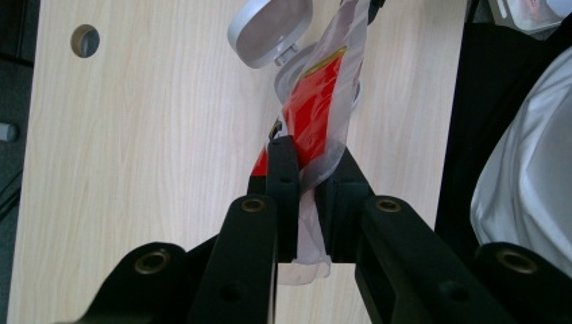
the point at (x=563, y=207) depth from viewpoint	30.6 centimeters
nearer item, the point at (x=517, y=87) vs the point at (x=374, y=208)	the point at (x=374, y=208)
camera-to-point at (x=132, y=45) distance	41.6 centimeters
